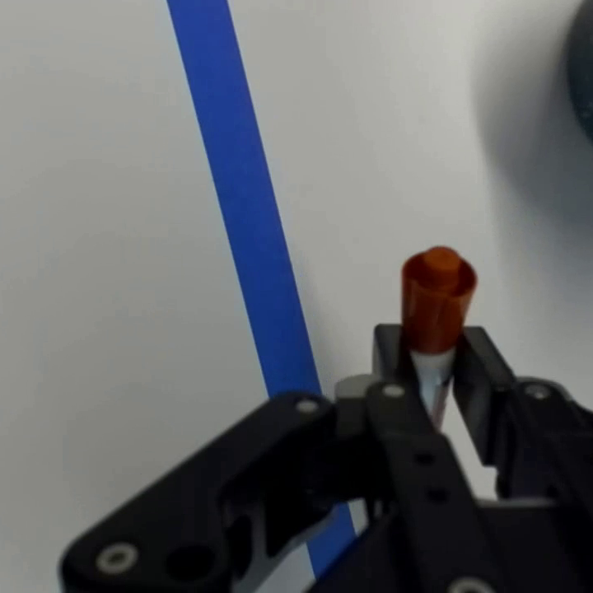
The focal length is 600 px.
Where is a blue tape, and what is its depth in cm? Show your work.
Position in the image: (204, 31)
Opposite edges: (219, 202), (272, 188)
Apparent size = sqrt((272 - 219)^2 + (202 - 188)^2) = 55 px
Actual size ≈ 2.3 cm
Depth = focal length * actual size / apparent size = 600 * 2.3 / 55 = 25.1 cm
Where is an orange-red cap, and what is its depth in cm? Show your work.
Position in the image: (439, 278)
Opposite edges: (439, 246), (439, 352)
Apparent size = 352 - 246 = 106 px
Actual size ≈ 2.8 cm
Depth = focal length * actual size / apparent size = 600 * 2.8 / 106 = 15.8 cm
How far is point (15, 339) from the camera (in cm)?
26.1
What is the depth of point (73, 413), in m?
0.268
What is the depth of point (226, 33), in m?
0.239
